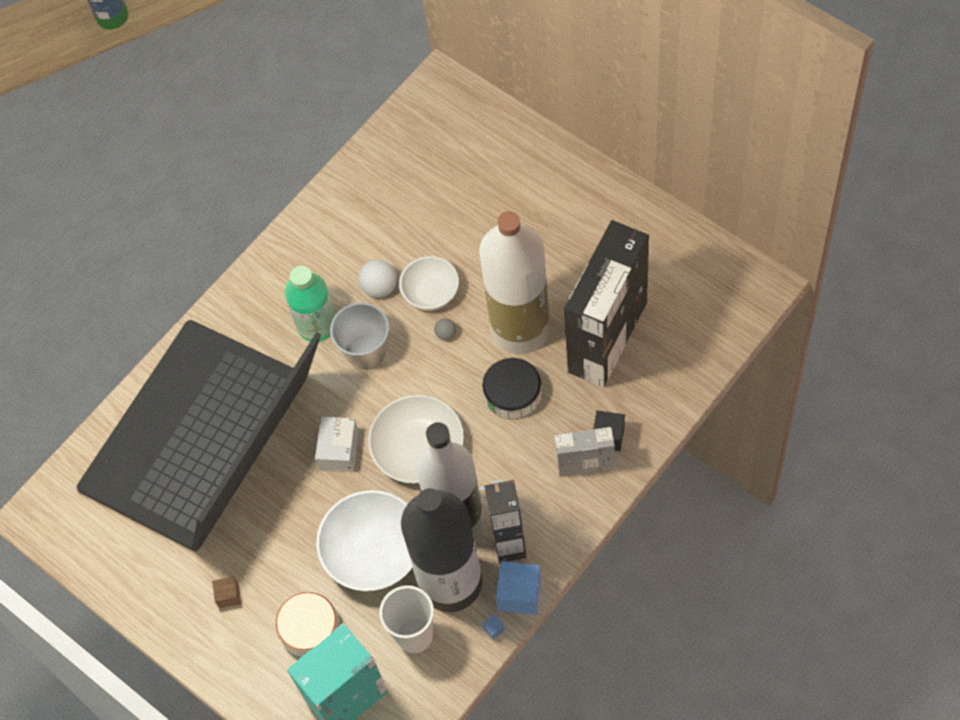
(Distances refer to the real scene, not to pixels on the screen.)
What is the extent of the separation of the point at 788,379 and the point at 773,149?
0.623 metres

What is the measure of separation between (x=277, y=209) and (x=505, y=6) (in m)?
1.304

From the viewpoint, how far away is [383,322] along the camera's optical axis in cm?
257.3

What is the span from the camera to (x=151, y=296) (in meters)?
3.719

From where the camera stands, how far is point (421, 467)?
7.586 feet

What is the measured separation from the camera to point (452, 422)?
2540 mm

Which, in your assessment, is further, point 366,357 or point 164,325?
point 164,325

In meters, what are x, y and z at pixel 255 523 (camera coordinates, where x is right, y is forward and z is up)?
(-0.318, 2.514, -0.231)

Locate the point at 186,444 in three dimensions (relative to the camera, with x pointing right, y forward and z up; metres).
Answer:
(-0.423, 2.561, -0.122)

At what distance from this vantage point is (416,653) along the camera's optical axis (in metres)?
2.414

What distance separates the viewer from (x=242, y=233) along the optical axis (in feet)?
12.371

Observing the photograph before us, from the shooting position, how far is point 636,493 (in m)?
2.493

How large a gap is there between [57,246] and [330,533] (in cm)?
156.7

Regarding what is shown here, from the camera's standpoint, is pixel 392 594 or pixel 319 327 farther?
pixel 319 327

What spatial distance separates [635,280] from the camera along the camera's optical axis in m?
2.477

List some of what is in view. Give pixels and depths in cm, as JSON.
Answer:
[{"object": "cup", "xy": [361, 334], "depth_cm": 262.8}, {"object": "box", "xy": [585, 451], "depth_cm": 244.1}]

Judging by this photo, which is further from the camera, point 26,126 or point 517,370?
point 26,126

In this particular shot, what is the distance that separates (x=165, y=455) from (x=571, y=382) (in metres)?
0.595
